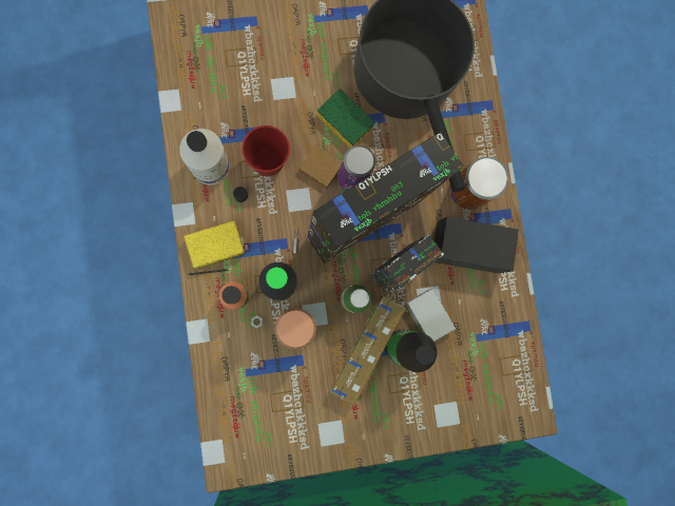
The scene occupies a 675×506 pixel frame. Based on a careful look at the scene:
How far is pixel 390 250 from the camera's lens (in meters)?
1.105

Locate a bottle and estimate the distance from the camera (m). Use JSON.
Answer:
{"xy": [205, 156], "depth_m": 0.951}

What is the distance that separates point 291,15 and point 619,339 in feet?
4.315

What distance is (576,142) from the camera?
1.809 meters

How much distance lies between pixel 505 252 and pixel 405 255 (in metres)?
0.219

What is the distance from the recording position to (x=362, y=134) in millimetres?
1088

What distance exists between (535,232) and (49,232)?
4.548ft

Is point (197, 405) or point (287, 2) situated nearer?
point (197, 405)

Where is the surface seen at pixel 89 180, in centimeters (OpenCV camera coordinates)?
(-69.6, -20.3, 168.5)

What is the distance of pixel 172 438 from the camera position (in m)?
1.639

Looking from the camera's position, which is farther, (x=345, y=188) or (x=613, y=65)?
(x=613, y=65)

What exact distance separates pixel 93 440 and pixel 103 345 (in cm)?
25.4

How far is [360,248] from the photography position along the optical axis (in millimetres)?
1101

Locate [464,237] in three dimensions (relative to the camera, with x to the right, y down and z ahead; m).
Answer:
(0.220, -0.027, 1.042)

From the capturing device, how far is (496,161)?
1021 millimetres

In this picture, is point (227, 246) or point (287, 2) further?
point (287, 2)

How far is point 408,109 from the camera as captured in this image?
1070mm

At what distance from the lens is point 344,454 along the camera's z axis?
1.064 meters
